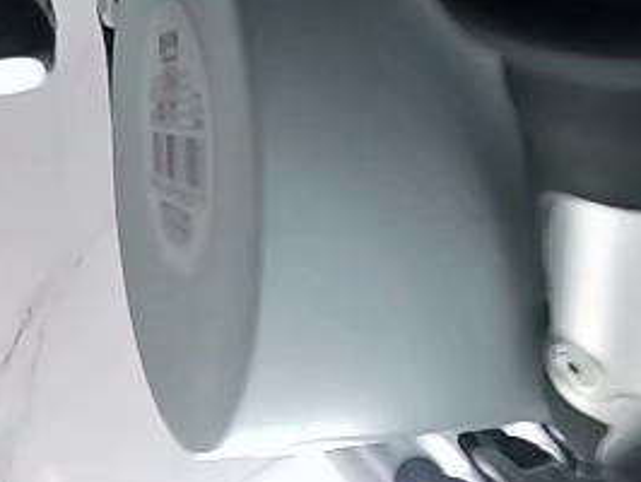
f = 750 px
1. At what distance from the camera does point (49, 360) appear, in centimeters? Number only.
77
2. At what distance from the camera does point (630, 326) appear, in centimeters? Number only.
9
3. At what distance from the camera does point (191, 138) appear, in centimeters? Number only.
10
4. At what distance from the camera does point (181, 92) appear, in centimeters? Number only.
10
